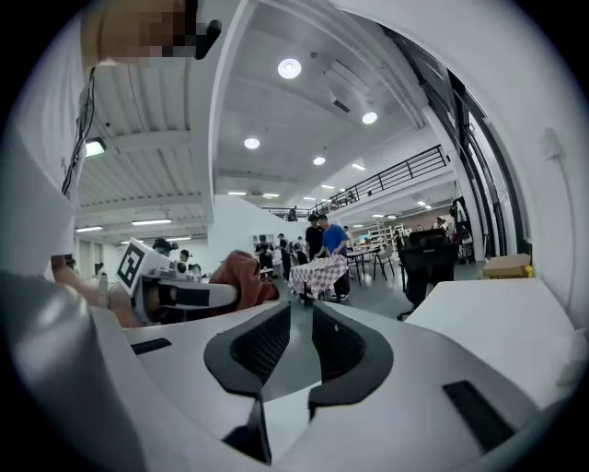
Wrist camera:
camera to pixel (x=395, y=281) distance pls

Around 2380 millimetres.

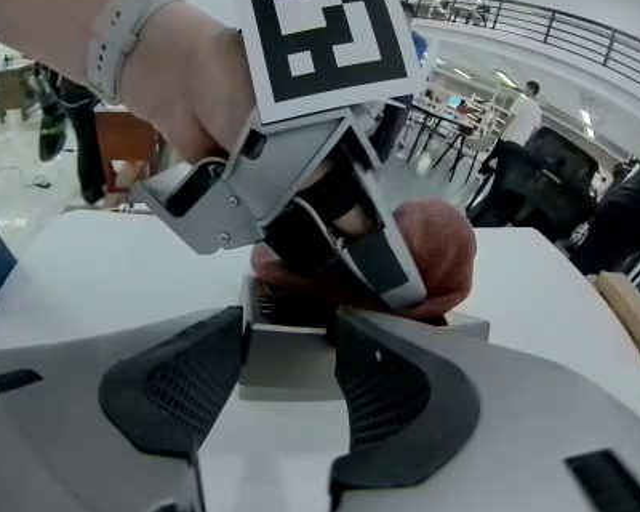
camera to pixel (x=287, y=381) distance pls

Around 108 millimetres.

